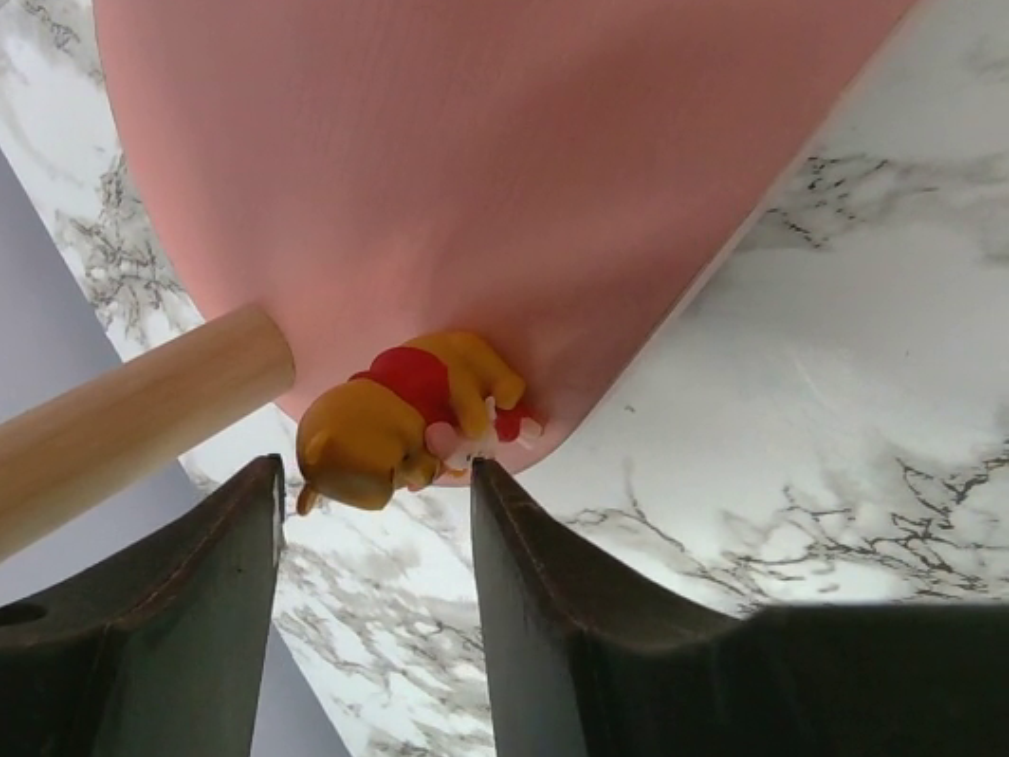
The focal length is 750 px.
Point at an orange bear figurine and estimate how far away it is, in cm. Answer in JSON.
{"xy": [437, 399], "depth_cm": 14.8}
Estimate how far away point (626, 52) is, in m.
0.11
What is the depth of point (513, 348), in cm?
15.8
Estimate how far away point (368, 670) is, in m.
0.38
